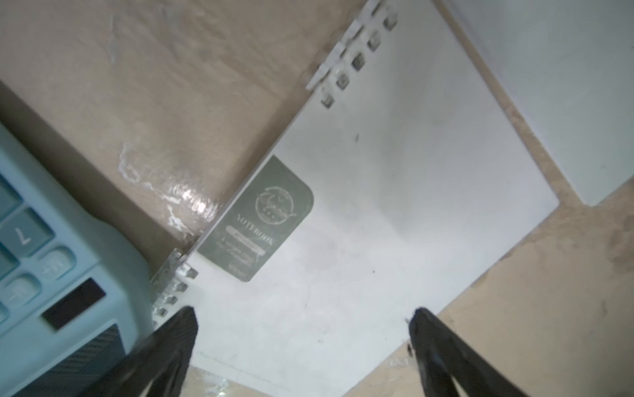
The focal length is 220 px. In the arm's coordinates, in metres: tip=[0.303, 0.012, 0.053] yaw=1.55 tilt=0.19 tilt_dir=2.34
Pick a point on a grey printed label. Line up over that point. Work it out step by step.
Grey printed label: pixel (271, 207)
Where the gripper would land: (299, 267)
Offset right in the picture ~ -0.014 m
Offset up in the picture ~ 0.035 m
Picture right, in the arm's axes = (cos(yaw), sin(yaw)) = (cos(1.55), sin(1.55)) = (0.021, 1.000)
Picture up, in the arm's axes = (-sin(yaw), cos(yaw)) = (-1.000, 0.021)
Move = offset right * picture right + offset up * picture up = -0.014 * (0.021, 1.000) + 0.035 * (-1.000, 0.021) = (-0.035, -0.013) m
Goal = tip + move = (0.303, 0.012) + (-0.035, -0.013) = (0.268, -0.001) m
Distance to move = sqrt((-0.035)**2 + (-0.013)**2) = 0.037 m
Lined up before moving (within 0.02 m)? 0.037 >= 0.02, so no
